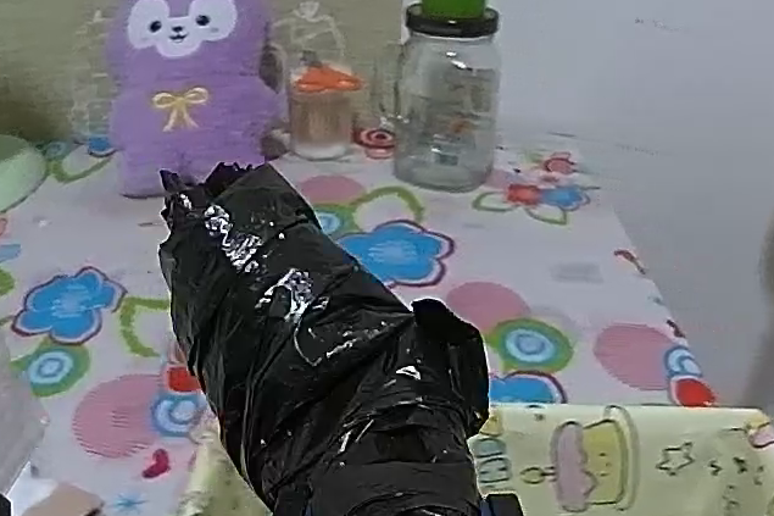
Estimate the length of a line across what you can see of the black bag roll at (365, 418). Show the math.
True size: about 4.7 cm
Edge pixels: (242, 475), (485, 364)
Size in the image = sqrt((485 - 242)^2 + (475 - 364)^2) = 267 px
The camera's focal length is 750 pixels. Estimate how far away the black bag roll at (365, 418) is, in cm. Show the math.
Depth = focal length * true size / size in the image = 750 * 4.7 / 267 = 13.2 cm
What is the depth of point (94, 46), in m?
0.644
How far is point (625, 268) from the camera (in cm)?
51.4
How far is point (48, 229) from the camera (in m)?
0.543
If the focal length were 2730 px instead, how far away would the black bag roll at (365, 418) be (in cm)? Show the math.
Depth = focal length * true size / size in the image = 2730 * 4.7 / 267 = 48.1 cm
